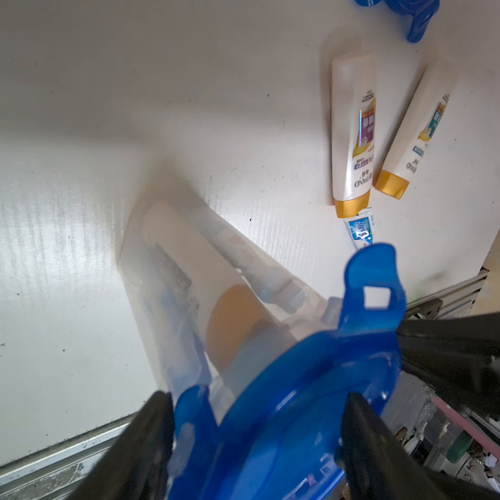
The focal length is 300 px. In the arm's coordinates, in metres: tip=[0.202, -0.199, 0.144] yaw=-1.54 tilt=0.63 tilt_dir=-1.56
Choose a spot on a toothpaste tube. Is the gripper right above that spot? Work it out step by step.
Toothpaste tube: at (360, 232)
Spot straight below the gripper: (259, 407)
Offset right in the picture: about 0.207 m
Offset up in the picture: about -0.048 m, ignoring height (the point only appears above the landing spot because of the viewpoint)
Picture right, in the arm's axes = (cos(yaw), sin(yaw)) = (cos(-1.54), sin(-1.54)) = (0.031, -1.000)
Picture up, in the arm's axes = (-sin(yaw), cos(yaw)) = (1.000, 0.031)
Move = offset right * picture right + offset up * picture up = 0.207 * (0.031, -1.000) + (-0.048) * (1.000, 0.031) = (-0.042, -0.208) m
Goal = tip + move = (0.202, -0.199) + (-0.042, -0.208) = (0.160, -0.407) m
Length of the move = sqrt((-0.042)^2 + (-0.208)^2) = 0.212 m
Lined up (within 0.02 m)? 0.212 >= 0.02, so no
